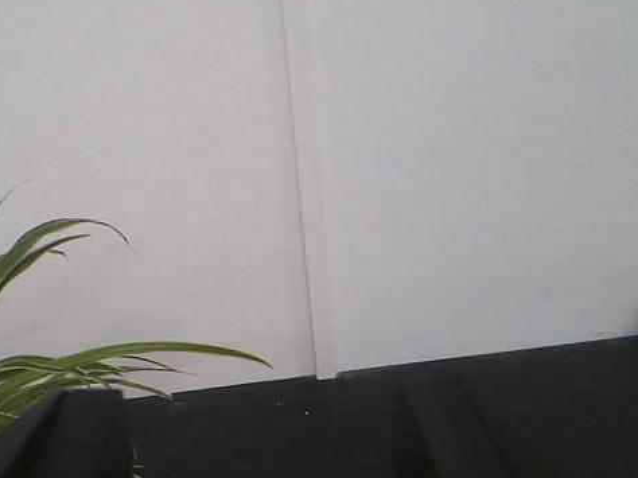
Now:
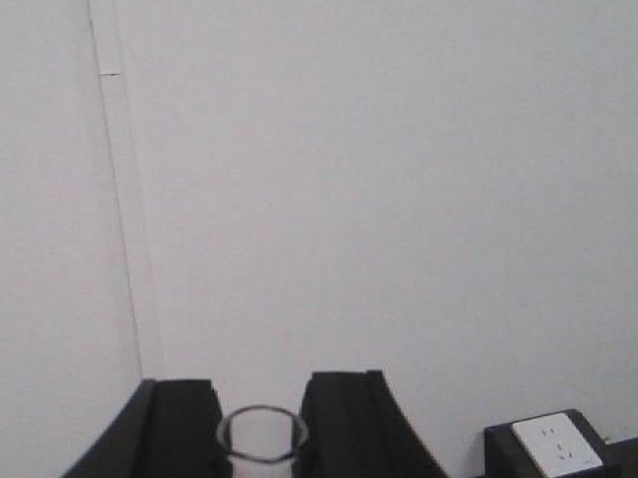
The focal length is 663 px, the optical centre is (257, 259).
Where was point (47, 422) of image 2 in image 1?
[214, 241]
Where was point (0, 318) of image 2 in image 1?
[173, 139]
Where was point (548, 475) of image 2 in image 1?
out of view
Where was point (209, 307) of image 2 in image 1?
[374, 139]
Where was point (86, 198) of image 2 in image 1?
[256, 17]
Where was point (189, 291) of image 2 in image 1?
[354, 121]
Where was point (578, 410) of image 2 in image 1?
out of view
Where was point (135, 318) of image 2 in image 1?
[299, 146]
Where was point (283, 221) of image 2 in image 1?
[462, 46]
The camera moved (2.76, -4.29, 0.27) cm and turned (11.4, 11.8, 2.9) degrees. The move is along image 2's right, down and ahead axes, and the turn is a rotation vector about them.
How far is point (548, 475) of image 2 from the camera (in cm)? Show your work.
Same point in image 1: out of view, so can't triangulate
Depth by eye: about 86.1 cm
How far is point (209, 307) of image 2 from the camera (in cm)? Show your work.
Same point in image 1: (374, 139)
Lens distortion: small
Without the rotation = (374, 139) rotated by (-11.4, -11.8, -2.9) degrees = (232, 271)
Parallax in y = 271 - 307 = -36 px
Pixels from centre = 271 - 259 = 12 px
Depth = (focal length * move down - pixels from centre * move ahead) / parallax = (663 * (-4.29) - 12 * 0.27) / (-36) = (-2844.27 - 3.24) / (-36) = -2847.51 / (-36) = 79.1 cm
